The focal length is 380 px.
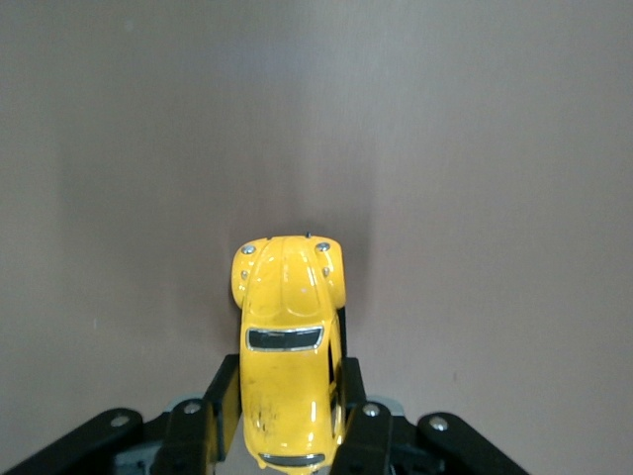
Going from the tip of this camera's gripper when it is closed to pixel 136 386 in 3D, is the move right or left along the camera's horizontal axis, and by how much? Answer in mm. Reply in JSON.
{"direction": "left", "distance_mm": 72}

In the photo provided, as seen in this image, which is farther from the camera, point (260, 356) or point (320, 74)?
point (320, 74)

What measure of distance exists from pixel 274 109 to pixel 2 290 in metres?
0.145

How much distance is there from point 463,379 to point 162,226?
157 millimetres

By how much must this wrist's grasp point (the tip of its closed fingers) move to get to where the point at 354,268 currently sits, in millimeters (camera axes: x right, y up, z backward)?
(27, 46, -13)

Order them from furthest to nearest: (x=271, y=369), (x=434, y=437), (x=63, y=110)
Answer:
(x=63, y=110) > (x=271, y=369) > (x=434, y=437)

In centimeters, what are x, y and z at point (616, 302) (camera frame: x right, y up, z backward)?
(14.5, -3.1, -18.5)

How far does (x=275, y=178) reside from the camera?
0.173 meters

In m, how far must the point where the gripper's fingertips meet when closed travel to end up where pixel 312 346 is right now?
0.036

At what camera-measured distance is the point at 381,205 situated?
17.6 cm

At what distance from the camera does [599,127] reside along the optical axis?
18.1 centimetres

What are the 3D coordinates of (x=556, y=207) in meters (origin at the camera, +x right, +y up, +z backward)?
(0.113, 0.015, -0.181)

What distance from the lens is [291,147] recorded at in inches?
6.78

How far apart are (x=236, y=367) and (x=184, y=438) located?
0.151ft

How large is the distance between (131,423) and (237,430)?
0.076 metres

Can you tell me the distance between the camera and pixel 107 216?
0.169m

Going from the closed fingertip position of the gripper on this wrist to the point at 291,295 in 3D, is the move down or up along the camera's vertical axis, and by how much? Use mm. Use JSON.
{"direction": "up", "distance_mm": 39}

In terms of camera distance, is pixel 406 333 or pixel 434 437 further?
pixel 406 333

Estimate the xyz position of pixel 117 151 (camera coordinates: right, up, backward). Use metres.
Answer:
(-0.089, 0.039, -0.168)

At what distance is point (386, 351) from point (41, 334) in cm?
15.6

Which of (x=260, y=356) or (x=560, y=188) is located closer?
(x=260, y=356)

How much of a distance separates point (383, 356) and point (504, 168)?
0.105 metres

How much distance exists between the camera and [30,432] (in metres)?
0.170

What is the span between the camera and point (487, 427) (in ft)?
0.602

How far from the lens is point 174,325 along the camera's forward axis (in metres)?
0.173

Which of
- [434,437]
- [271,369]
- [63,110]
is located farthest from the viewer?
[63,110]

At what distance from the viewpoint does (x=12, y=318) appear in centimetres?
16.8
